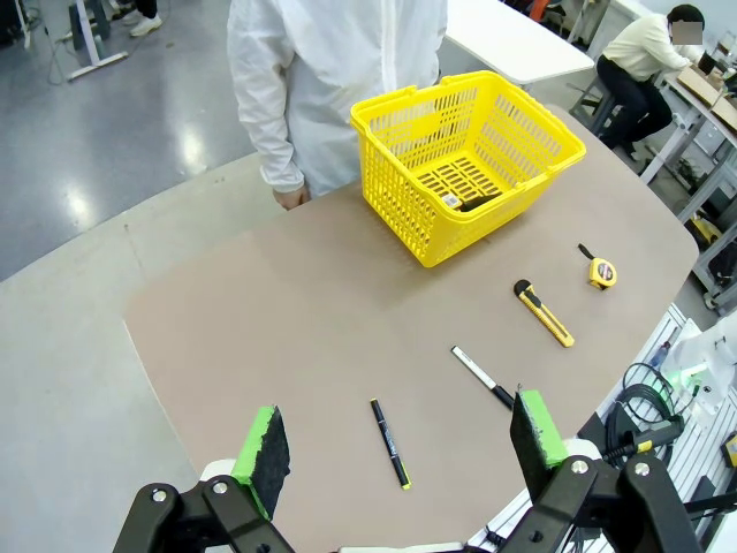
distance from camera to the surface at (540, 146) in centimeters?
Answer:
70.7
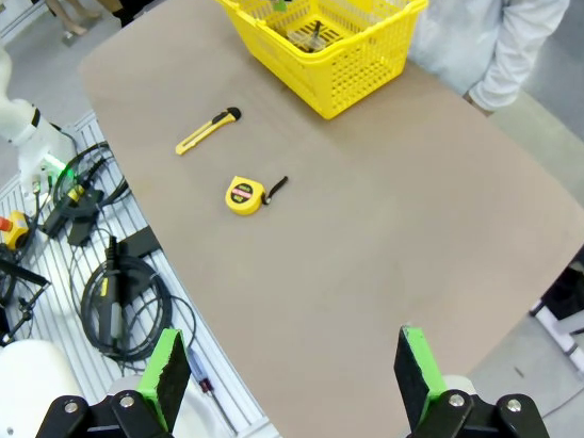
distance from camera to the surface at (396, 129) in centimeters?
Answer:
64.7
